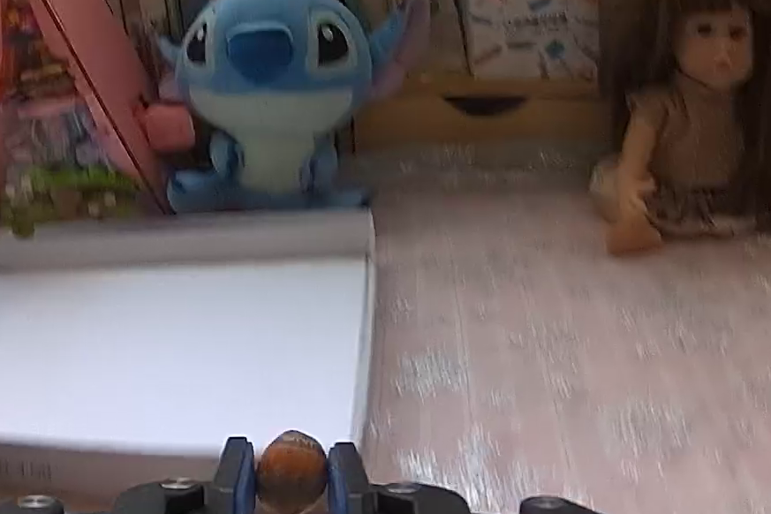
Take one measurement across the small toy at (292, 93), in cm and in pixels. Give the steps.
True span ≈ 16.7 cm
Opposite edges: (181, 97), (393, 90)
Span in the image = √((393 - 181)² + (97 - 90)²) = 212 px
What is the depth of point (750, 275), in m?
0.372
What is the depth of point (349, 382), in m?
0.331
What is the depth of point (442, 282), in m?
0.415
